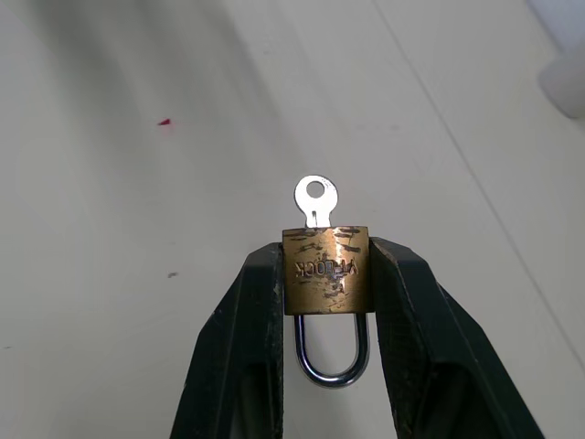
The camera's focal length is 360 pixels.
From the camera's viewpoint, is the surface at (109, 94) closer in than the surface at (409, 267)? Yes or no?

no

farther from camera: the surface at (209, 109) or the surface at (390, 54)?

the surface at (390, 54)

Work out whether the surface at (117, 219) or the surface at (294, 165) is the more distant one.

the surface at (294, 165)

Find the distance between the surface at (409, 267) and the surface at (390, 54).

approximately 26.9 cm

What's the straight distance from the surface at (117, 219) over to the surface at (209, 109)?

approximately 7.8 cm

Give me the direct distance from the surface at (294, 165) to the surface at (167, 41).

approximately 9.8 cm

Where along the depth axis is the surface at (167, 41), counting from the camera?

approximately 19.7 cm

